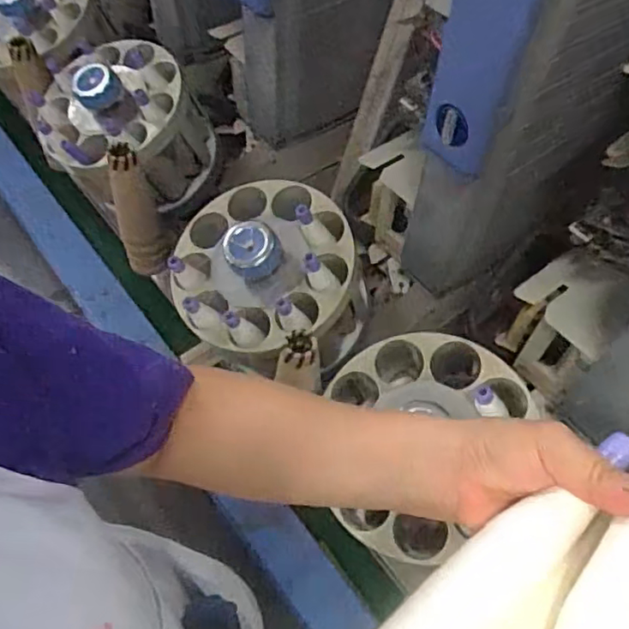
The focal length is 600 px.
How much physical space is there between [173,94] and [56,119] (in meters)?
0.204

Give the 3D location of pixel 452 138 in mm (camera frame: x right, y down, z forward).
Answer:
(160, -204, 691)

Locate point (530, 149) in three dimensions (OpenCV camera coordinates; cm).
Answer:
(27.2, -20.8, 75.0)

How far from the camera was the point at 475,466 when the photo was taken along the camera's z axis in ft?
1.044

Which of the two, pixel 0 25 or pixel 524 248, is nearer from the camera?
pixel 524 248

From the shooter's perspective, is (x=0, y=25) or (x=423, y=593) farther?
(x=0, y=25)

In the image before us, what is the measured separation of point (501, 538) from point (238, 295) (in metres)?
0.546

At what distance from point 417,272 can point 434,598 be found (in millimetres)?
714

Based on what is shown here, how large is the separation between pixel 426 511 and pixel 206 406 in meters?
0.153

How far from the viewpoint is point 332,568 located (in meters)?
1.103

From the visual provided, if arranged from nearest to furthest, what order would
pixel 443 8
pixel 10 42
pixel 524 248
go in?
pixel 443 8 → pixel 524 248 → pixel 10 42

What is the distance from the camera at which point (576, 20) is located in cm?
58.4

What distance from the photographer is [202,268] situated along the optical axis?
2.714 ft

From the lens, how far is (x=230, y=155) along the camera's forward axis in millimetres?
1243

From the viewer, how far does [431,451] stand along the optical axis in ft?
1.091

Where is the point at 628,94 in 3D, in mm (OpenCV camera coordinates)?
(367, -257, 695)

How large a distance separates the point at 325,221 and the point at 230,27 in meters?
0.569

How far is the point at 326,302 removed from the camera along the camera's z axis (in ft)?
2.560

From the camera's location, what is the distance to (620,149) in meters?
0.635

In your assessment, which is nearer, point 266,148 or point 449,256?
point 449,256

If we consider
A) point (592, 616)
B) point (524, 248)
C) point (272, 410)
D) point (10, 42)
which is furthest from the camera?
point (10, 42)

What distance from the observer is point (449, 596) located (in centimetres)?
30.3

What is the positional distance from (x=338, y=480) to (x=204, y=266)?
20.57 inches
